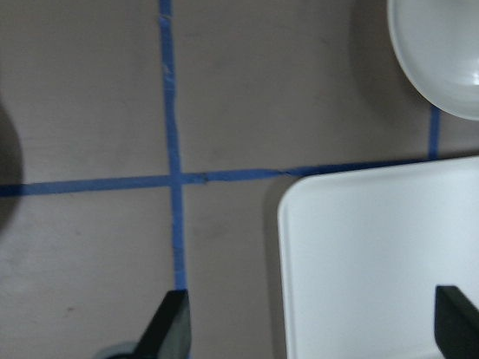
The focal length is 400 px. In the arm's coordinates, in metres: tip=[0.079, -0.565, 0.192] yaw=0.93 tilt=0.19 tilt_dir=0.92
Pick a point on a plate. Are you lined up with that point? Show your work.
Plate: pixel (471, 20)
Going straight down, the gripper lands at: (251, 192)
Offset right in the image ≈ 0.200 m
Offset up in the image ≈ 0.148 m
Image right, in the arm's axes = (cos(yaw), sin(yaw)) = (cos(0.93), sin(0.93)) = (0.598, 0.802)
Image up, in the arm's axes = (-sin(yaw), cos(yaw)) = (-0.802, 0.598)
Move = offset right * image right + offset up * image up = 0.200 * (0.598, 0.802) + 0.148 * (-0.802, 0.598) = (0.001, 0.249) m
Goal = tip + move = (0.079, -0.565) + (0.001, 0.249) = (0.080, -0.316) m
Length of the move = sqrt(0.001^2 + 0.249^2) = 0.249 m
Lined up (within 0.02 m)? 0.249 >= 0.02, so no
